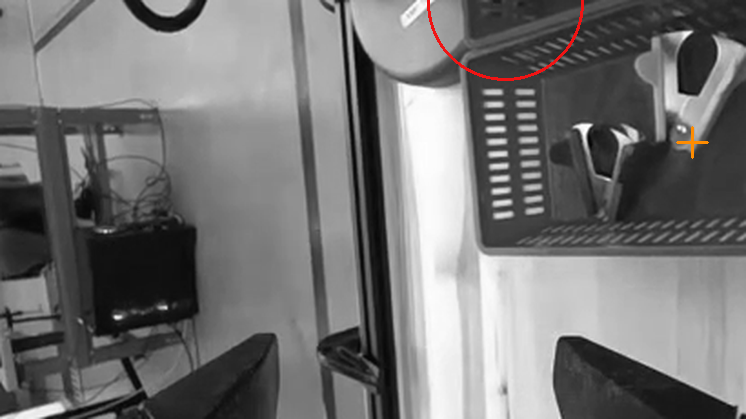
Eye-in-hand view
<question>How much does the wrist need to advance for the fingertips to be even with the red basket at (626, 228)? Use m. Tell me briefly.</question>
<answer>About 0.202 m, forward only.</answer>
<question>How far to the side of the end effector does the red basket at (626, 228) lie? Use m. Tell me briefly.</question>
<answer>About 0.126 m right.</answer>
